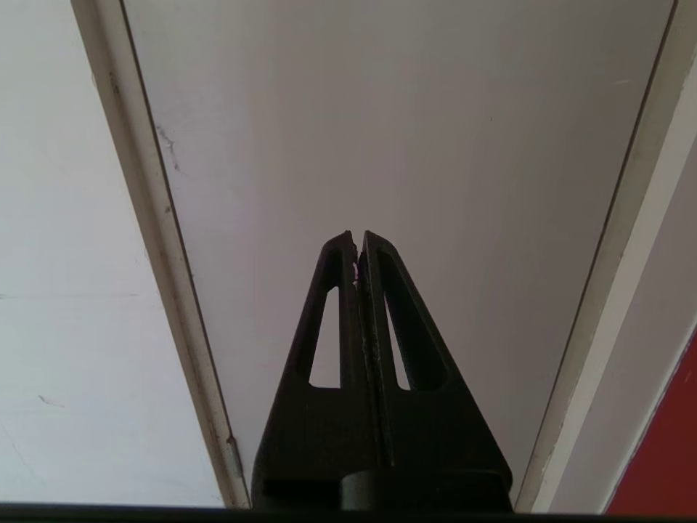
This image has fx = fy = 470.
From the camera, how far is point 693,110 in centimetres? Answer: 48.3
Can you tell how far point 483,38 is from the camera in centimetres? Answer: 46.4
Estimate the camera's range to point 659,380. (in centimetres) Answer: 66.0
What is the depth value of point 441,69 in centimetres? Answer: 47.9
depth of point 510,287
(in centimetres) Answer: 62.5
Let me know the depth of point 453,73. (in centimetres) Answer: 48.1
